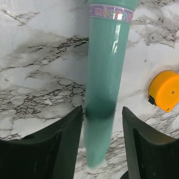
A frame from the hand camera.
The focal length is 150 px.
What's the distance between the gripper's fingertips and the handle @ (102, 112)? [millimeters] 13
